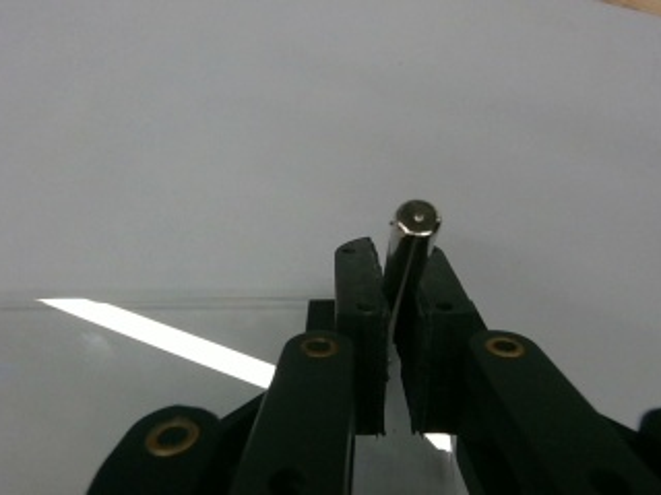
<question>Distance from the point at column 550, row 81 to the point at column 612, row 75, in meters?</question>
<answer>It's about 0.025 meters.</answer>
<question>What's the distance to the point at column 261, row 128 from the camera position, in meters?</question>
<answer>Close to 0.150 meters.</answer>
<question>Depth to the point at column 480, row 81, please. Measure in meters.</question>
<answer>Somewhere near 0.159 meters.</answer>
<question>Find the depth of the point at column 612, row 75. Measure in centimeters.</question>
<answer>16.1 centimeters or so.</answer>
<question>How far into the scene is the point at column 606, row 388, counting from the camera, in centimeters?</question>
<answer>I'd say 11.2 centimeters.</answer>
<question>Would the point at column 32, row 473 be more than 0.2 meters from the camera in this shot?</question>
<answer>no</answer>
